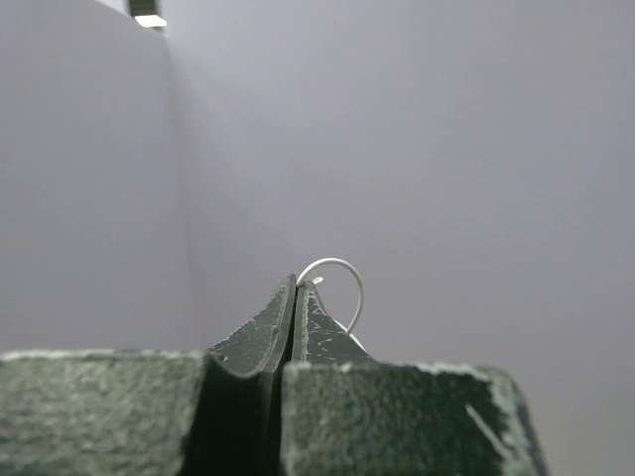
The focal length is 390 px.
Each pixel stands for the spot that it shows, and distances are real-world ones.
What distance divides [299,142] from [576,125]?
382 mm

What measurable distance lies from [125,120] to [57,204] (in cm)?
18.6

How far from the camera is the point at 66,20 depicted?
510mm

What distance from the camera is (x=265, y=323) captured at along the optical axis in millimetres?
97

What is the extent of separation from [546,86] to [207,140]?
52.0 cm

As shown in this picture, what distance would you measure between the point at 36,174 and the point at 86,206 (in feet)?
0.249

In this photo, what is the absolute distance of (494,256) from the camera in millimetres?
551

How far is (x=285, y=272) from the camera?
2.223 feet

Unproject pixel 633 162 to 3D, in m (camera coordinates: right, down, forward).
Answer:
(0.389, -0.096, 0.470)

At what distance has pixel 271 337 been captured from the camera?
0.088m

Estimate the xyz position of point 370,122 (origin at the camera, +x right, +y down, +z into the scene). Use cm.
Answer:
(8.1, -17.5, 57.6)

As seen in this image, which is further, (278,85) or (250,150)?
(250,150)

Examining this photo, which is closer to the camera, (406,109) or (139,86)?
(406,109)

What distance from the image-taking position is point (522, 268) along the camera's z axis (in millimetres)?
541

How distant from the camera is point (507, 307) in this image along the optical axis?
0.557 metres

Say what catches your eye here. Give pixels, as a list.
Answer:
- white wire (361,290)

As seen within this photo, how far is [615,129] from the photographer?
1.541ft

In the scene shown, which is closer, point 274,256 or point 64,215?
point 64,215
